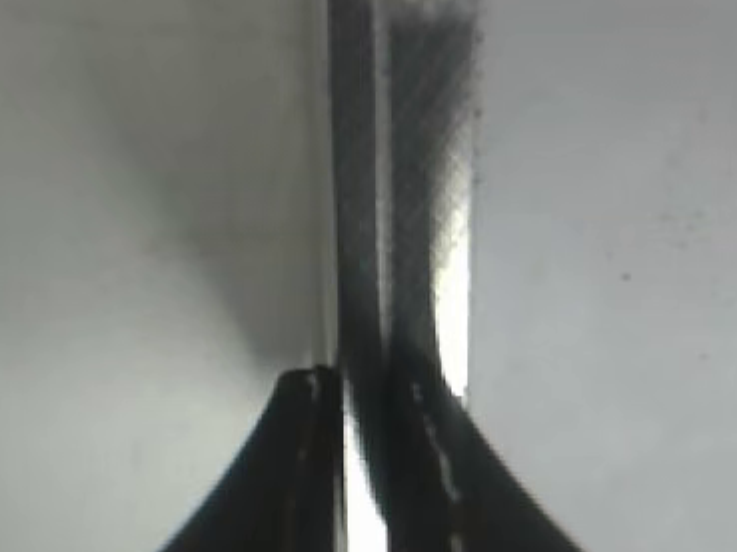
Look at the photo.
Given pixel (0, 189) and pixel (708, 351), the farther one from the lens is pixel (708, 351).
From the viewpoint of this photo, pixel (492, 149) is 107 millimetres away.
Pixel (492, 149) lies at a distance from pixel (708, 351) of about 45 millimetres.
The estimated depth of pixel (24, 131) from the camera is 106 millimetres.
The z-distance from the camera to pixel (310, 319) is 123 millimetres.
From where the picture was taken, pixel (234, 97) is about 105 millimetres away.
